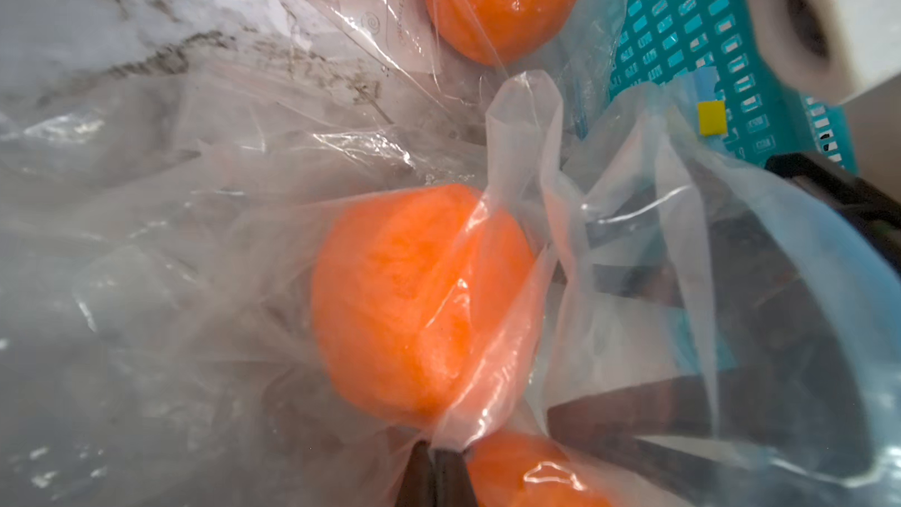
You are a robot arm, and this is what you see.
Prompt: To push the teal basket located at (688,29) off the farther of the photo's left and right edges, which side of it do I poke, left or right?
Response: right

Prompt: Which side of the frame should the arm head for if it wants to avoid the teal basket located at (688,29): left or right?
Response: left

